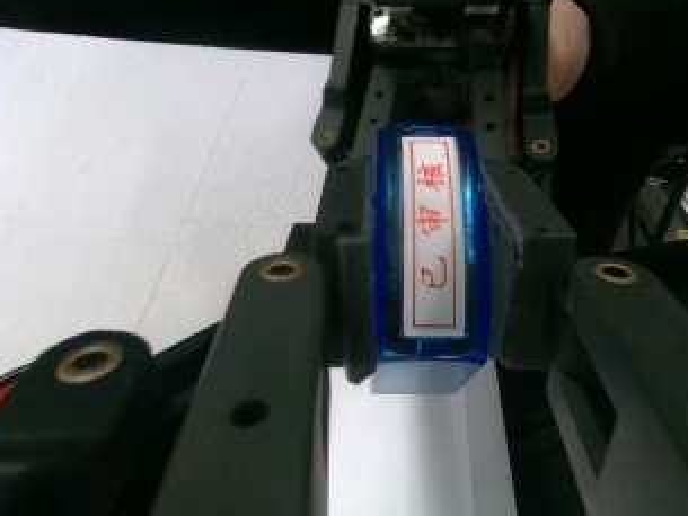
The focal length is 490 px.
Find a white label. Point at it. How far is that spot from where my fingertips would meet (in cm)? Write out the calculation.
Where the fingertips would meet: at (409, 224), depth ≈ 10.8 cm
White label: at (431, 203), depth ≈ 10.5 cm
Ahead = object depth - fingertip depth = 10.5 - 10.8 = -0.3 cm
Right of the fingertips ≈ 0.5 cm
Down from the fingertips ≈ -0.4 cm
Total distance = √(ahead² + right² + down²) = √((-0.3)² + 0.5² + (-0.4)²) = 0.7 cm
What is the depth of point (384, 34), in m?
0.16
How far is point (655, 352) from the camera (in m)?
0.06
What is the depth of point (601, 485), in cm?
7.0
